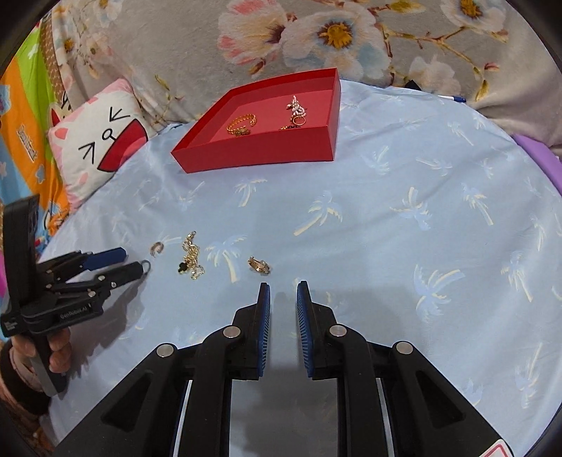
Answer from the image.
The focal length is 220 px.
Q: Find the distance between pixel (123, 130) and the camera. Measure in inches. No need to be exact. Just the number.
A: 18
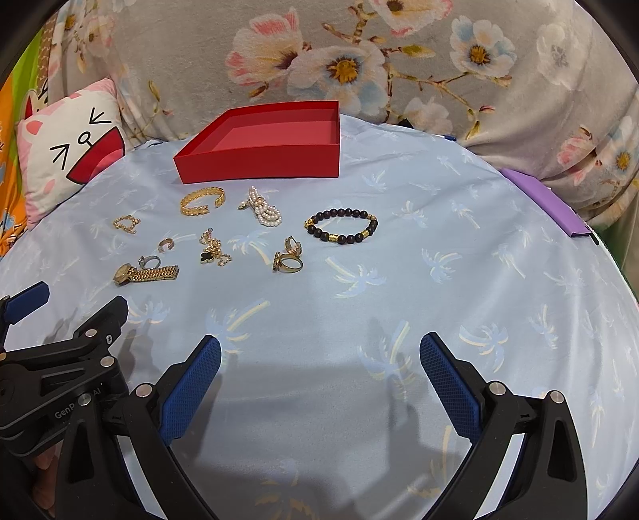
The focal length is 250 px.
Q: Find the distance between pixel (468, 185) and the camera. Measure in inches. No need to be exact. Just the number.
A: 13
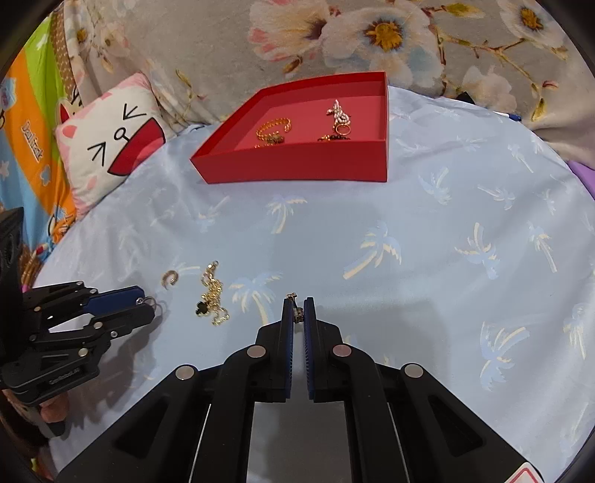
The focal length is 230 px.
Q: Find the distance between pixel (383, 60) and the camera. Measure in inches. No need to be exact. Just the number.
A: 12
